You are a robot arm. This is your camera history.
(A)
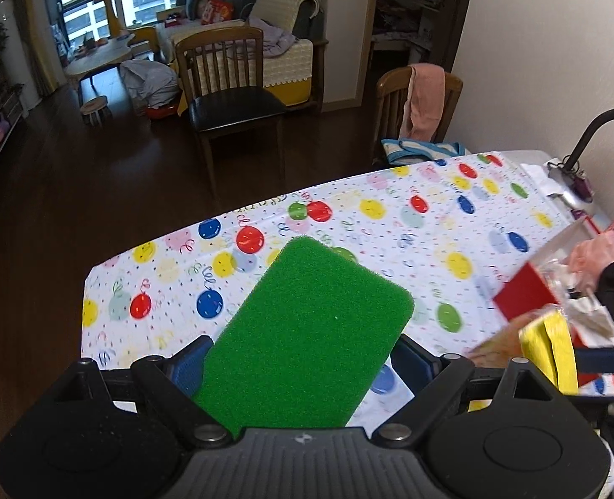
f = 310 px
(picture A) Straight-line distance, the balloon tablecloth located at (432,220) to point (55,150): 282.3cm.
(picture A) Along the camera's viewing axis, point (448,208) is 55.7cm out.
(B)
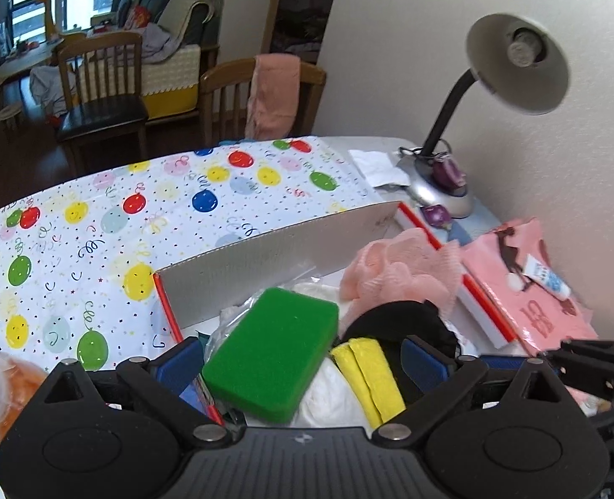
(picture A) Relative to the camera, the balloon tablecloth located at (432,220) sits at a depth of 53.7cm.
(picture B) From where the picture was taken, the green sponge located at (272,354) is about 21.4cm away.
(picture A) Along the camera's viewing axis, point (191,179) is 164.9cm out.
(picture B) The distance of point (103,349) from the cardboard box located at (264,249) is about 20.5cm.
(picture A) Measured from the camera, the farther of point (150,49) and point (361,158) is point (150,49).
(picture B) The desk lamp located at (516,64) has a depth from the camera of 28.7cm.
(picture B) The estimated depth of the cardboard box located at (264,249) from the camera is 29.1cm.
